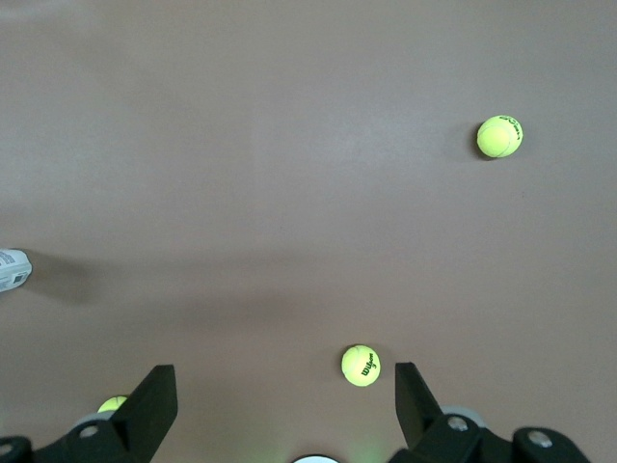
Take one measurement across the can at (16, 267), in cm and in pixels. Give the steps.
Real size ~ 6.7 cm
Opposite edges: (16, 250), (16, 287)
Apparent size = 287 - 250 = 37 px
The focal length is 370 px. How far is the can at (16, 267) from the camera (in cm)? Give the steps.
Distance from the camera = focal length * real size / apparent size = 370 * 6.7 / 37 = 67.0 cm
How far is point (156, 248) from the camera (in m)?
0.680
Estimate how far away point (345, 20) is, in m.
0.623
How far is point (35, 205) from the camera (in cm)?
67.6
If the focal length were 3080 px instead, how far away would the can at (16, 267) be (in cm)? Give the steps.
Distance from the camera = focal length * real size / apparent size = 3080 * 6.7 / 37 = 557.7 cm
